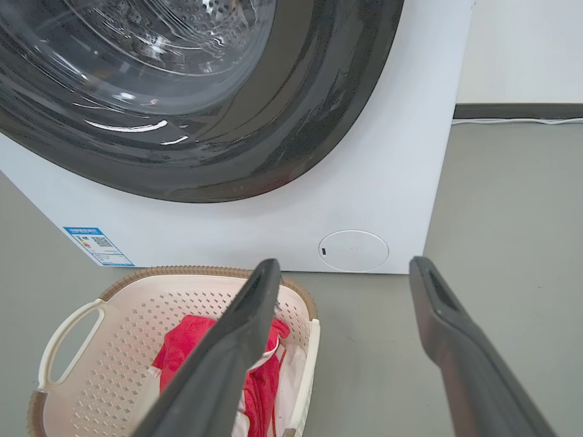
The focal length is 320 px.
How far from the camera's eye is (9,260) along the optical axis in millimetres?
807

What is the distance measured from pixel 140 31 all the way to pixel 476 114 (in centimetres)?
88.9

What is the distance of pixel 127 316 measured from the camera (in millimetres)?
483

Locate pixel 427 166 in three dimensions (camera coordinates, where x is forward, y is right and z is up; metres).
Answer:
(0.406, 0.182, 0.071)

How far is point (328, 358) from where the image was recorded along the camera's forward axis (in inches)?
18.96

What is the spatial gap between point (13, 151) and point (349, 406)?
23.12 inches

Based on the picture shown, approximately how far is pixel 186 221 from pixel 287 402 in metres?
0.322

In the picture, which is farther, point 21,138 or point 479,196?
point 479,196

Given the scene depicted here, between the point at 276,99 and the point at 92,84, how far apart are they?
8.52 inches

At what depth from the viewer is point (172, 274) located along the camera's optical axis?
0.486m

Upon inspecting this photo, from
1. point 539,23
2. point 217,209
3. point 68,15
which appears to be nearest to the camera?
point 68,15

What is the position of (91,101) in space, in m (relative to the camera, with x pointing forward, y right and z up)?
(0.397, -0.225, 0.132)

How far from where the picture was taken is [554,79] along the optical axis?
78.5cm

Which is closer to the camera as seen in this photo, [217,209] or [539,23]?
[217,209]

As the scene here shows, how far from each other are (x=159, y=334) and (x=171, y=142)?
0.300 meters

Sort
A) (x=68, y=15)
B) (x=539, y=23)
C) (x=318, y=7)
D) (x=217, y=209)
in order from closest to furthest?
(x=318, y=7), (x=68, y=15), (x=217, y=209), (x=539, y=23)

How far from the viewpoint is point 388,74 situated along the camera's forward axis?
0.327 m

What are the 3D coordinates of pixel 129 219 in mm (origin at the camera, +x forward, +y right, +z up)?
(564, -264, -3)

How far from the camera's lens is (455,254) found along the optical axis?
0.570m

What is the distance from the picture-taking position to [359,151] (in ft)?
1.319

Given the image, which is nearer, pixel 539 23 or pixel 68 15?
pixel 68 15

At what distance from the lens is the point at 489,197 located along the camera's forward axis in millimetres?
660

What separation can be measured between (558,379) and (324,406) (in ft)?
1.114
